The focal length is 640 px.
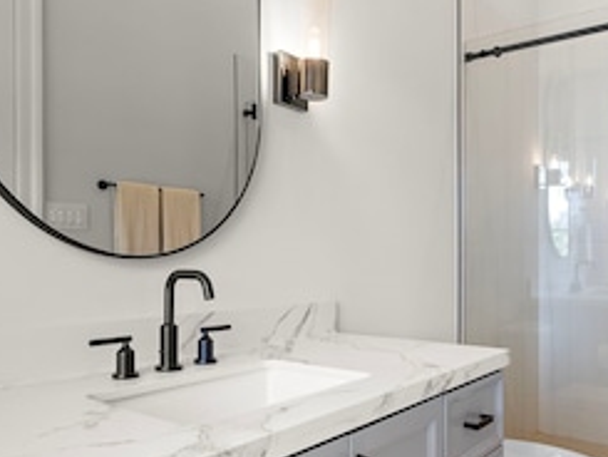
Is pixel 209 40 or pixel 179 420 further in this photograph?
pixel 209 40

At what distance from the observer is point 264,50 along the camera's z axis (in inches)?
68.9

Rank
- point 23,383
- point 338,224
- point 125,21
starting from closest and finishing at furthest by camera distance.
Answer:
point 23,383, point 125,21, point 338,224

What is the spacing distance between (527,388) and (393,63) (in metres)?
1.51

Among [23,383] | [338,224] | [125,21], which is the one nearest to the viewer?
[23,383]

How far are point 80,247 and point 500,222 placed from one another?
198 centimetres

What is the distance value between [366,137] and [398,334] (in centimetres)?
69

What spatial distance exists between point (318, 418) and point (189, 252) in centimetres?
67

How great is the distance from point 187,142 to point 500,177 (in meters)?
1.70

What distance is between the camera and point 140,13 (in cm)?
145

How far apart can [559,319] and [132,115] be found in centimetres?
208

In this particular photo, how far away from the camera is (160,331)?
1370mm

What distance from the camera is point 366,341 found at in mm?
1756

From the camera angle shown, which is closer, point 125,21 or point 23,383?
point 23,383

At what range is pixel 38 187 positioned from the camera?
3.98 ft

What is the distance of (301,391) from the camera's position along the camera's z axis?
4.55 ft

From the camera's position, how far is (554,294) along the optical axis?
2.75 meters

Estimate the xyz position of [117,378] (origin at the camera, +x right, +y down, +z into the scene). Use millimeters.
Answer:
(-359, 294, 1249)

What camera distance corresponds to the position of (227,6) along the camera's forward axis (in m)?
1.65

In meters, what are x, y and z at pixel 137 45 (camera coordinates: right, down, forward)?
(-0.36, -0.39, 1.44)

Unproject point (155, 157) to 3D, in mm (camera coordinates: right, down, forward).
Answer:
(-326, -153, 1444)

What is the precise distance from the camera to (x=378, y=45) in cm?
226

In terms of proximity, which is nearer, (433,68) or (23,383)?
(23,383)
